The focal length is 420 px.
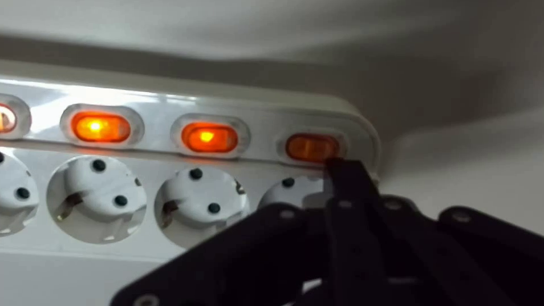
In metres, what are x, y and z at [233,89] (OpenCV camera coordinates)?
(-0.016, -0.026, 0.172)

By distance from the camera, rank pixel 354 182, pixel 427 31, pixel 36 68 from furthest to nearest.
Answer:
pixel 427 31, pixel 36 68, pixel 354 182

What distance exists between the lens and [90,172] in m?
0.180

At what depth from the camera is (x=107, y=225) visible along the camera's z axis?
0.188 metres

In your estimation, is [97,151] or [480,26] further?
[480,26]

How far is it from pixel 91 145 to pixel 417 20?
15.1cm

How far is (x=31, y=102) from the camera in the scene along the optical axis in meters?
0.157

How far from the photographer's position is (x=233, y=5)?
18.0 centimetres

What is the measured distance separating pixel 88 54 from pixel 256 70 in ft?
0.245

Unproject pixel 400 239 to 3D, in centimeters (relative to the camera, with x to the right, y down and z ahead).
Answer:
(3.3, 2.2, 10.9)

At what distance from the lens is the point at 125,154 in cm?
16.8

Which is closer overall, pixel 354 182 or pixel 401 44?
pixel 354 182

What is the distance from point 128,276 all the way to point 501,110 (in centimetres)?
21.2

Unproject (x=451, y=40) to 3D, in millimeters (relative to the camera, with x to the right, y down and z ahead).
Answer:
(83, -52, 193)

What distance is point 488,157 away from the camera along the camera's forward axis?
0.219m

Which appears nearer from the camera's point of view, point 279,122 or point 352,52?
point 279,122

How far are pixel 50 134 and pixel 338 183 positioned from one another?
0.370 feet

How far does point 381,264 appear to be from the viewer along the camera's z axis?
94mm

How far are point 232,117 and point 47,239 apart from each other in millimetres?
95

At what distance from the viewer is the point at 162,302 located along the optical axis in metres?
0.087

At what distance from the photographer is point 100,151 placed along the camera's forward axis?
16.7 cm

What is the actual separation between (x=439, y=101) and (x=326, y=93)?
0.184ft

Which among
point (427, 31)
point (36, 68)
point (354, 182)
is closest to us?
point (354, 182)
